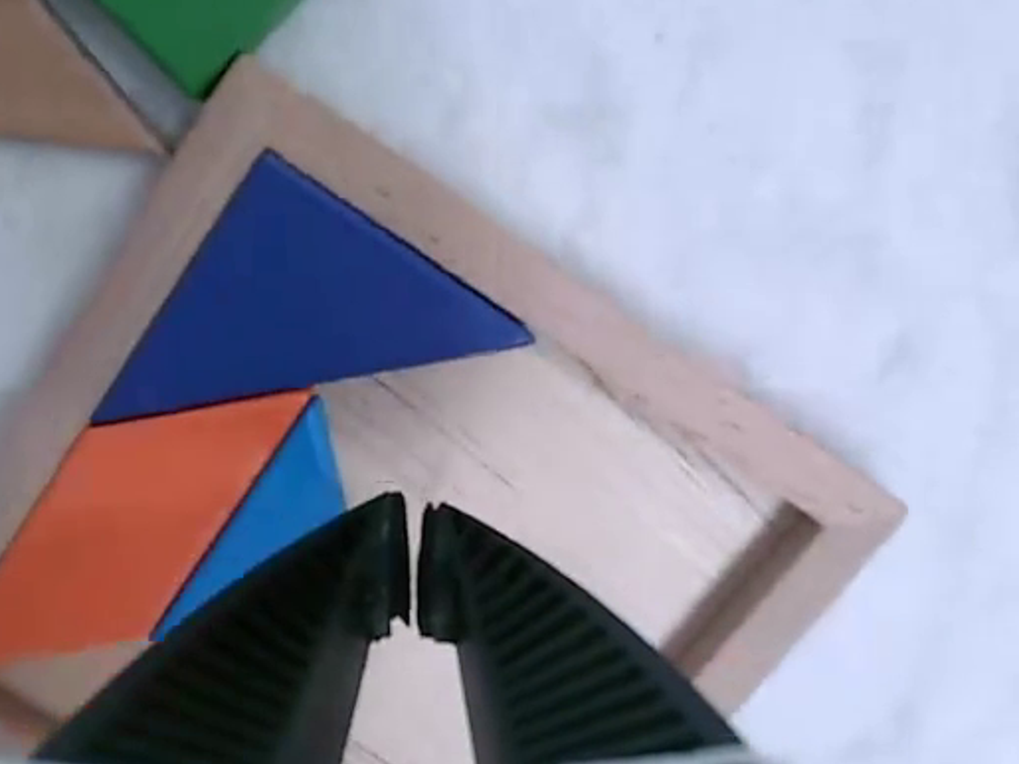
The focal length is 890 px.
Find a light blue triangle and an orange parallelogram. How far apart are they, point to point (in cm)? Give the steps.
Light blue triangle: pixel (266, 517), depth ≈ 13.7 cm
Orange parallelogram: pixel (127, 517), depth ≈ 13.5 cm
Gap across the image ≈ 2.1 cm
Depth gap = 13.7 - 13.5 = 0.2 cm
Total distance = sqrt(gap across the image^2 + depth gap^2) = sqrt(2.1^2 + 0.2^2) = 2.1 cm
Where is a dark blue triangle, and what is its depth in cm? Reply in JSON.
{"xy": [305, 289], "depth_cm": 12.3}
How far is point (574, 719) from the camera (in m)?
0.09
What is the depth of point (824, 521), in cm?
14.0
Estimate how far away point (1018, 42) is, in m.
0.13
